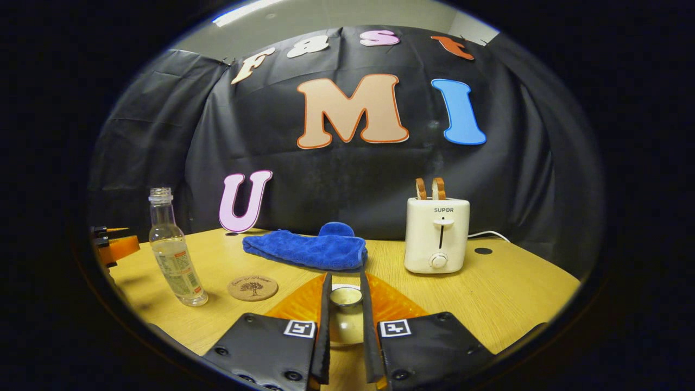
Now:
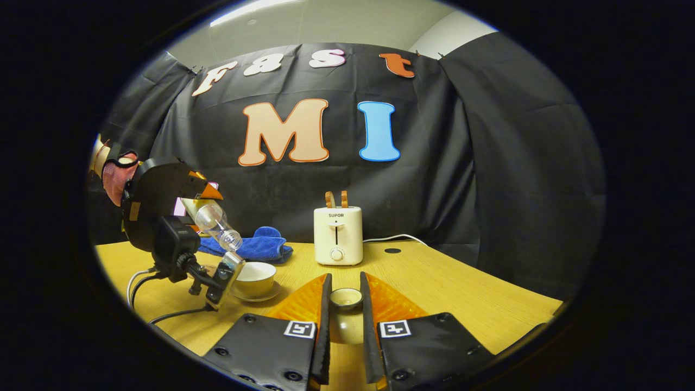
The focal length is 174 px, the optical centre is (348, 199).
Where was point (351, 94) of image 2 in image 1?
[420, 71]
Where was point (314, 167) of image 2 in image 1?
[391, 150]
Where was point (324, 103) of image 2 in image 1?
[394, 78]
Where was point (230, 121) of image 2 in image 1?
[282, 102]
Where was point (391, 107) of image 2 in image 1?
[466, 87]
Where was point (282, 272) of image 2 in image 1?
hidden
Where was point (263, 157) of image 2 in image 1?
[329, 137]
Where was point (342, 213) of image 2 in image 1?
[451, 207]
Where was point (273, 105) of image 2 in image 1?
[333, 80]
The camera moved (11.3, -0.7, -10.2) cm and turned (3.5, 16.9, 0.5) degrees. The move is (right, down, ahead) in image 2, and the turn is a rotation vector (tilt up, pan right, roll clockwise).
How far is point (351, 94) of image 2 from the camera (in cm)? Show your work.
Same point in image 1: (420, 71)
Lens distortion: too large to triangulate
Depth by eye ≈ 66.8 cm
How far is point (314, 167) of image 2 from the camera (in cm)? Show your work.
Same point in image 1: (391, 150)
Lens distortion: too large to triangulate
Depth by eye ≈ 67.0 cm
